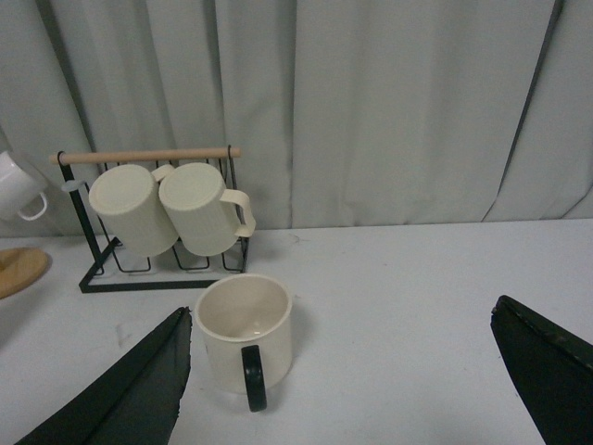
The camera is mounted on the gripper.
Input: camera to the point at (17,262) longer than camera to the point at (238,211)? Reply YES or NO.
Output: YES
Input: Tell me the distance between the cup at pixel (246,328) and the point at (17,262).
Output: 38.8 cm
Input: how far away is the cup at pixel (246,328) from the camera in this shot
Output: 44.1 cm
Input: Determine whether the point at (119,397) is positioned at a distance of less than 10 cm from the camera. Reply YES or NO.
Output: YES
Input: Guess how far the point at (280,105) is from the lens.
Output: 50.0 cm
